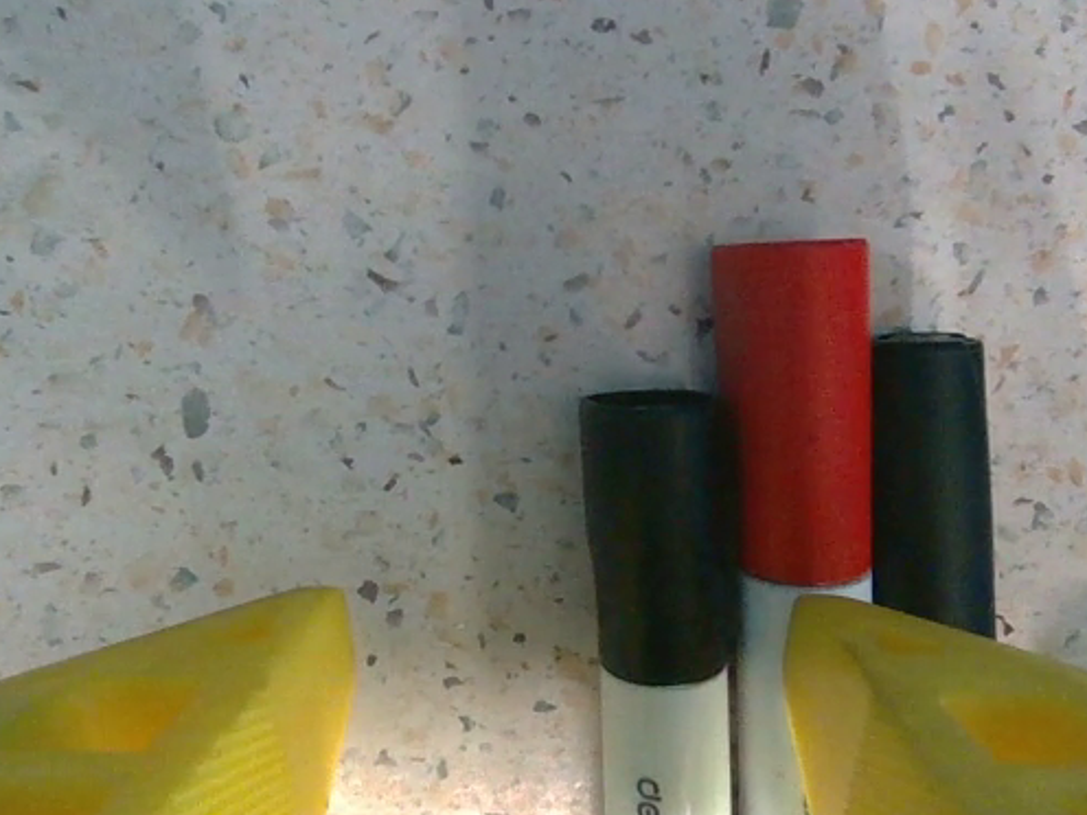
the red cap seen at (790, 299) real width (cm) ... 1.5
the red cap seen at (790, 299) z distance from camera (cm) ... 9.1
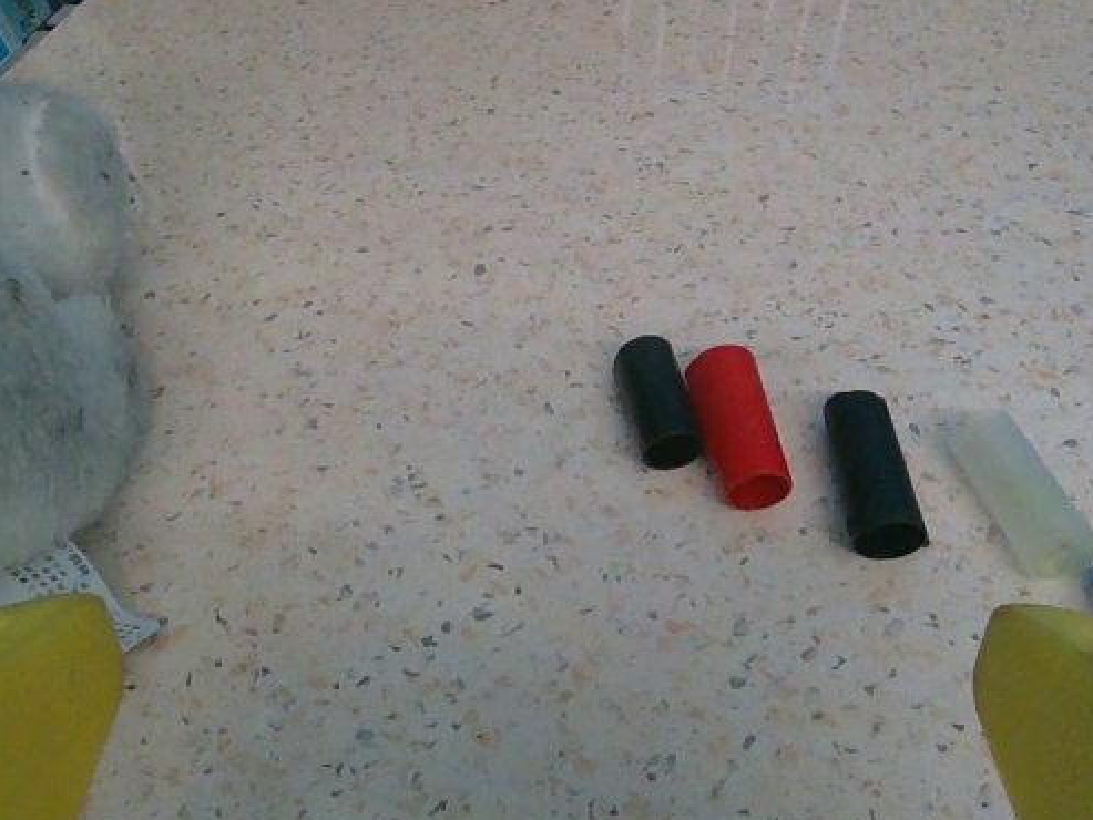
the black cap seen at (881, 506) real width (cm) ... 1.4
the black cap seen at (881, 506) z distance from camera (cm) ... 18.1
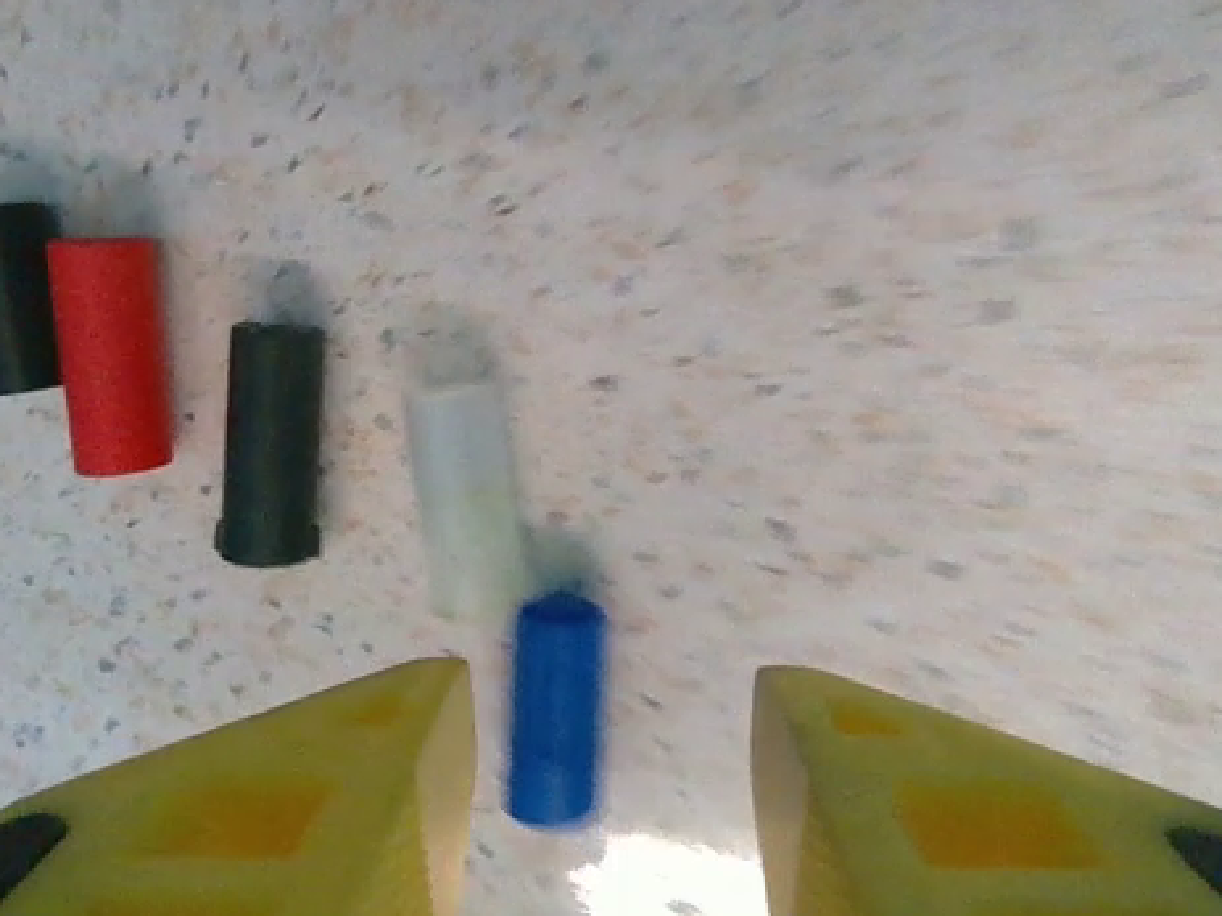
the blue cap seen at (558, 632) real width (cm) ... 1.4
the blue cap seen at (558, 632) z distance from camera (cm) ... 15.7
